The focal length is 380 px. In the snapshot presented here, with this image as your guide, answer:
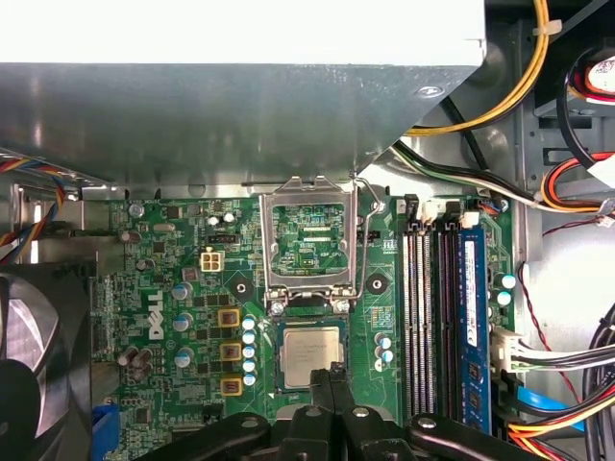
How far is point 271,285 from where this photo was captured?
20.5 cm

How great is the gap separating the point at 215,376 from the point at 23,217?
12.1 cm

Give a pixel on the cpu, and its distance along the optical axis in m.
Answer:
(312, 354), 0.206 m

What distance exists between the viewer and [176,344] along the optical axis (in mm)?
207

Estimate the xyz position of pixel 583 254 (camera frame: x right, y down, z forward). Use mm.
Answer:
(172, 12, 234)

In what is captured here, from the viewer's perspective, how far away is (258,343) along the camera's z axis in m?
0.209

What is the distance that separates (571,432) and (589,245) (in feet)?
0.383

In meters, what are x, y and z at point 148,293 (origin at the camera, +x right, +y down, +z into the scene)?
(-0.087, 0.032, 0.207)

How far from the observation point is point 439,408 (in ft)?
0.695

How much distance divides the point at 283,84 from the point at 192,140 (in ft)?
0.175

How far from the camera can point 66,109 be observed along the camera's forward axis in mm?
92

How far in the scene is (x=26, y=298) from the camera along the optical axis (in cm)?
13.8

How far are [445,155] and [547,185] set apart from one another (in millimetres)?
57

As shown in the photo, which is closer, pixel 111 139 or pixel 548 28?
pixel 111 139

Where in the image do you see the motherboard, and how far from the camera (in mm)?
(184, 289), 200 mm

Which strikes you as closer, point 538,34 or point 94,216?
point 538,34

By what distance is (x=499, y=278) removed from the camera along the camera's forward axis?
0.214 meters

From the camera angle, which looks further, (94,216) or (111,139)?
(94,216)

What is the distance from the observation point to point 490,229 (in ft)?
0.721
